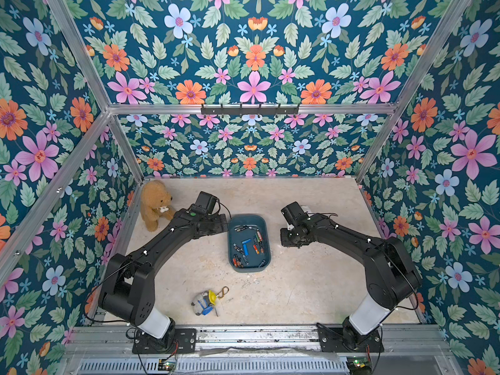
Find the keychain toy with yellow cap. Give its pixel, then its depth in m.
(203, 303), 0.787 m
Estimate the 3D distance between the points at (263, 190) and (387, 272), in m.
0.760
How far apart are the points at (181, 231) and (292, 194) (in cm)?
73.3
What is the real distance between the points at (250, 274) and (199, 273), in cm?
20.1
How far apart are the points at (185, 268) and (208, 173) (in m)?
0.534
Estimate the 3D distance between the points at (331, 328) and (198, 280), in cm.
49.5
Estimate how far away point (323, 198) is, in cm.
114.5
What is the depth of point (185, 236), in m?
0.592
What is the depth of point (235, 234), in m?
1.008
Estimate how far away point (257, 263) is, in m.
0.917
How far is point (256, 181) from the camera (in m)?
1.225
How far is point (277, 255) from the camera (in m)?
0.951
